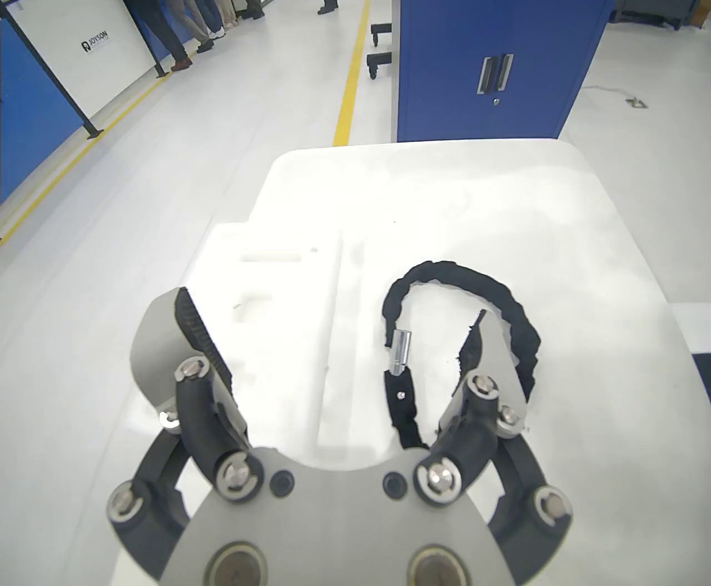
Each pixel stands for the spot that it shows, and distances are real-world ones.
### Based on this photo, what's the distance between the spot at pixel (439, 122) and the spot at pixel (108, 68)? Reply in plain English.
As the crow flies, the spot at pixel (439, 122) to the spot at pixel (108, 68) is 3572 millimetres.

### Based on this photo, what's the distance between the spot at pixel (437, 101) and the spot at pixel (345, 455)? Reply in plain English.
As the crow flies, the spot at pixel (437, 101) to the spot at pixel (345, 455) is 1127 millimetres.

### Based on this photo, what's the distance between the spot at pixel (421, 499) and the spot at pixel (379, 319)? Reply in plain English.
As the crow flies, the spot at pixel (421, 499) to the spot at pixel (379, 319) is 282 millimetres.

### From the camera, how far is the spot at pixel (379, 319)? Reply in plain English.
In camera coordinates, the spot at pixel (379, 319) has a depth of 335 millimetres.

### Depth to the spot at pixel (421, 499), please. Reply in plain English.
Looking through the camera, the spot at pixel (421, 499) is about 55 millimetres away.

